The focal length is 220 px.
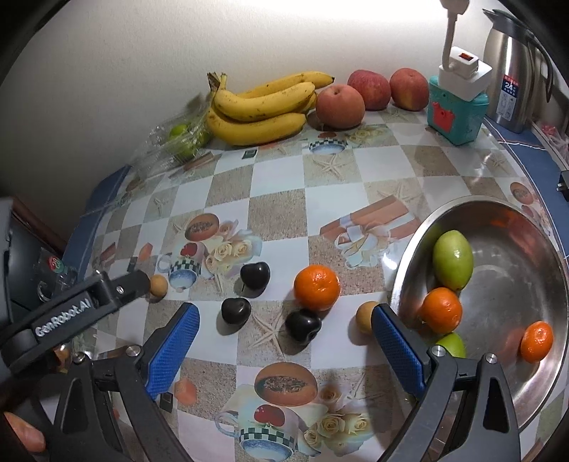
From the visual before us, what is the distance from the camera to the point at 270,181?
0.262 metres

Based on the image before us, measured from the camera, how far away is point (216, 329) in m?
0.194

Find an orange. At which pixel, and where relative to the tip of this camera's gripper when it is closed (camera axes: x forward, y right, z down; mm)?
(317, 287), offset (29, 24, -5)

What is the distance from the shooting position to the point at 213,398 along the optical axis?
6.28 inches

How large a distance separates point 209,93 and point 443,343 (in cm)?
53.5

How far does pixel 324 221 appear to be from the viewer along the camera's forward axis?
216 millimetres

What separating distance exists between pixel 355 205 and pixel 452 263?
115 mm

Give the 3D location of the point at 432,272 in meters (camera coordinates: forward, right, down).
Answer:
(0.161, 0.133, 0.025)

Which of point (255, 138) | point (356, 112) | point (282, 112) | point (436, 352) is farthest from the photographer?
point (255, 138)

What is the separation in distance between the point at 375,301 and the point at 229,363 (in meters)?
0.139

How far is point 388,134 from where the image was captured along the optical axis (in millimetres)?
256

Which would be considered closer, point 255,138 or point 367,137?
point 367,137

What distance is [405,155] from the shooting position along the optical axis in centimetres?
22.9

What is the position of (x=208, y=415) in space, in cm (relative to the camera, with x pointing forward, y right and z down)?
(15.0, -7.1, 16.2)

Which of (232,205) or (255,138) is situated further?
(255,138)

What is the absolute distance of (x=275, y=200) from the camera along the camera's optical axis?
245mm

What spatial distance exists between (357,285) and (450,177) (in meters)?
0.181

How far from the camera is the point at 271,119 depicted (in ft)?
0.938
